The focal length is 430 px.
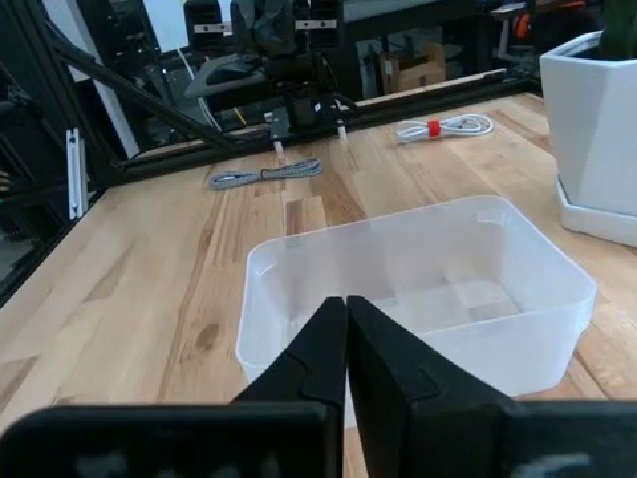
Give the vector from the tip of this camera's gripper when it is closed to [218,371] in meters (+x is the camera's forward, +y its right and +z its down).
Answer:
(0.208, -0.082, 0.079)

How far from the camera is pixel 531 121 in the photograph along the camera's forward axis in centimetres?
61.1

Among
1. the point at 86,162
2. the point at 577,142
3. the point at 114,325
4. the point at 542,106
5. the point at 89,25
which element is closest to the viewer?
the point at 577,142

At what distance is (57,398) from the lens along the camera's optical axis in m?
0.32

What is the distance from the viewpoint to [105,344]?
37.0 centimetres

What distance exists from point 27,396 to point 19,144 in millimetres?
2824

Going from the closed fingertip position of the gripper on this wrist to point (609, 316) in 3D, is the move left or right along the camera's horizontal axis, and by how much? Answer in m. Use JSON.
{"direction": "right", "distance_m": 0.185}

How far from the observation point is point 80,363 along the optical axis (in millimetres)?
354

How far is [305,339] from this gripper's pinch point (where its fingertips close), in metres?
0.03

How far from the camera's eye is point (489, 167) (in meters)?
0.51

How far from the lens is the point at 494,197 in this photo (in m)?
0.32

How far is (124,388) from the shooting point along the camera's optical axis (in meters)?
0.32

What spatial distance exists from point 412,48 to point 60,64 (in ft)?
10.32

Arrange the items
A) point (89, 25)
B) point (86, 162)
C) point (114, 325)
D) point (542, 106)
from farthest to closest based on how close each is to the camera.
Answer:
1. point (89, 25)
2. point (86, 162)
3. point (542, 106)
4. point (114, 325)

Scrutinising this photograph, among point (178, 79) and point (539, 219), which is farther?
point (178, 79)

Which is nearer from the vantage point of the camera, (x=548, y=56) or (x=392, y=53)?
(x=548, y=56)

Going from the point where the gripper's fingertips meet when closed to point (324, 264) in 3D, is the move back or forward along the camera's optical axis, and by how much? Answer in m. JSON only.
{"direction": "forward", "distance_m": 0.235}

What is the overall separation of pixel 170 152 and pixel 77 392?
559 millimetres

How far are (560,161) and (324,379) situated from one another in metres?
0.38

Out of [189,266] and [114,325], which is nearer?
[114,325]

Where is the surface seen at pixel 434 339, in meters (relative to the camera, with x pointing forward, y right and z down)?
(0.225, 0.060, 0.052)

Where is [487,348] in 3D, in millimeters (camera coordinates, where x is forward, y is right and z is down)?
(232, 90, 59)

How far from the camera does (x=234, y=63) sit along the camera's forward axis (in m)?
1.12

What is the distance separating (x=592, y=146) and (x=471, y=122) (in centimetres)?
34.7

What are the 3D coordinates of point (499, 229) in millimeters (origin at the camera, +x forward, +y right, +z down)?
(327, 136, -8)

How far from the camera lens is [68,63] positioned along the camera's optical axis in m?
0.65

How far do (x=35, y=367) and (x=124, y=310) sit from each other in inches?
3.34
